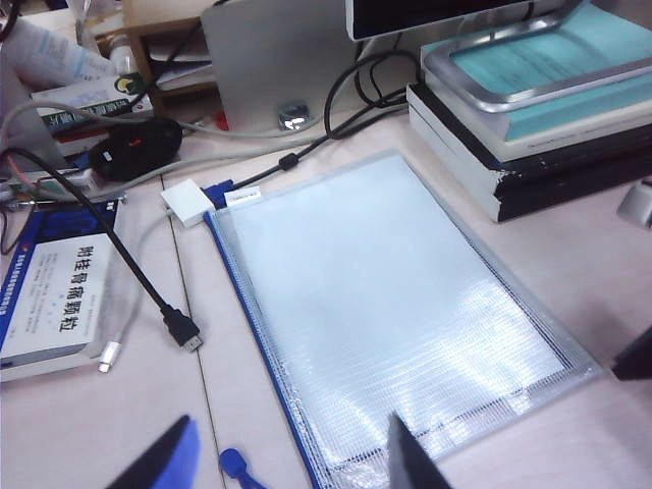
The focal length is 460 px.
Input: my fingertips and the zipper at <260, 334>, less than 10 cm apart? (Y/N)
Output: N
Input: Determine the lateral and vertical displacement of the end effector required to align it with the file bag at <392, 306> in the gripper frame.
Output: right 6.0 cm, then down 17.5 cm
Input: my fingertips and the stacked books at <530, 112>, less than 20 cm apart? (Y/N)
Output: N
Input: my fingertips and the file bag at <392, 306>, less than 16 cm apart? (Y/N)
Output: N
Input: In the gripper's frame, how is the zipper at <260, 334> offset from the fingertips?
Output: left 5.9 cm, then down 18.7 cm, then forward 25.4 cm
